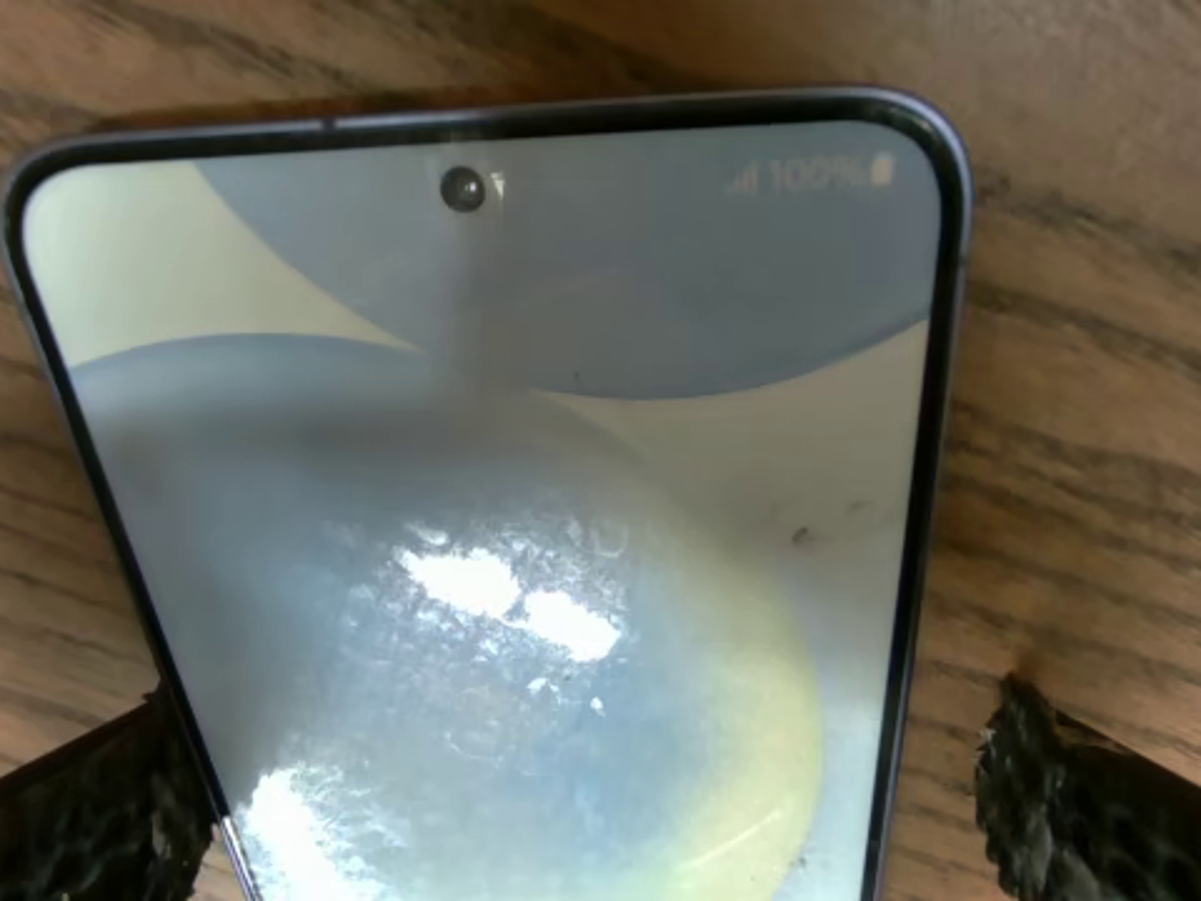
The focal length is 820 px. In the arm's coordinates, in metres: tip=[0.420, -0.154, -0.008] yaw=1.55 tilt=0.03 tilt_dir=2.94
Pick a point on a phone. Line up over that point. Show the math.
Phone: pixel (496, 364)
Where the gripper would land: (604, 739)
Error right in the image ≈ -0.010 m
Error up in the image ≈ 0.048 m
Image right, in the arm's axes = (cos(yaw), sin(yaw)) = (cos(1.55), sin(1.55)) = (0.021, 1.000)
Image up, in the arm's axes = (-sin(yaw), cos(yaw)) = (-1.000, 0.021)
Move = error right × image right + error up × image up = -0.010 × (0.021, 1.000) + 0.048 × (-1.000, 0.021) = (-0.048, -0.009) m
Target = tip + move = (0.420, -0.154) + (-0.048, -0.009) = (0.372, -0.163) m
Length of the move = √((-0.048)² + (-0.009)²) = 0.049 m
Lined up before the move (within 0.02 m)? 0.049 ≥ 0.02, so no
